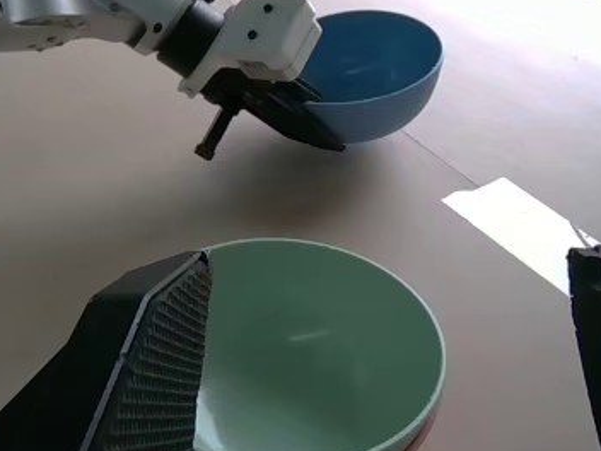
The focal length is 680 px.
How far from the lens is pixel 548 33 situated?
691mm

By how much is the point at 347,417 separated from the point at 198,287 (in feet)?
0.761

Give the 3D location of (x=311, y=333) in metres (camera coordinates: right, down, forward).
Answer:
(0.006, 0.053, 0.336)

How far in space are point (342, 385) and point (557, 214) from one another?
21.6 centimetres

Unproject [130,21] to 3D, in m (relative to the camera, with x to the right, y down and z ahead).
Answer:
(-0.102, -0.123, 0.403)

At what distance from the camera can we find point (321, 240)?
41.6 centimetres

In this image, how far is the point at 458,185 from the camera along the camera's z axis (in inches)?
18.48

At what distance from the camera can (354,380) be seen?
324 mm

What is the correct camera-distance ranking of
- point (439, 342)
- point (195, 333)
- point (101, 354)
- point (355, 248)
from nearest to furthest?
point (101, 354) < point (195, 333) < point (439, 342) < point (355, 248)

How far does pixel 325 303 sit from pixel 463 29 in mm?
454

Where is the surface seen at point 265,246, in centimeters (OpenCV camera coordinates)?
(-1.7, 1.0, 32.7)

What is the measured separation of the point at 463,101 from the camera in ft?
1.846

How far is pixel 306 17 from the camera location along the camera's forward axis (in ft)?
1.271

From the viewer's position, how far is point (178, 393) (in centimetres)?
8.4

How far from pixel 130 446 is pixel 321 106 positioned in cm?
40.1

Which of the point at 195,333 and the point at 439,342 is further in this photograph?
the point at 439,342

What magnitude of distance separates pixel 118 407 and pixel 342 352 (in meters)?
0.272

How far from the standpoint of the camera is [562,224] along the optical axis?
442mm

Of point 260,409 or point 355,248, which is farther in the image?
point 355,248

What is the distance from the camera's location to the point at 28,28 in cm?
37.7

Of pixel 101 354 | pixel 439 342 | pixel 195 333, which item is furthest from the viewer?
pixel 439 342

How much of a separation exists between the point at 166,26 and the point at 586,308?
361 millimetres

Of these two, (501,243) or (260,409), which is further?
(501,243)
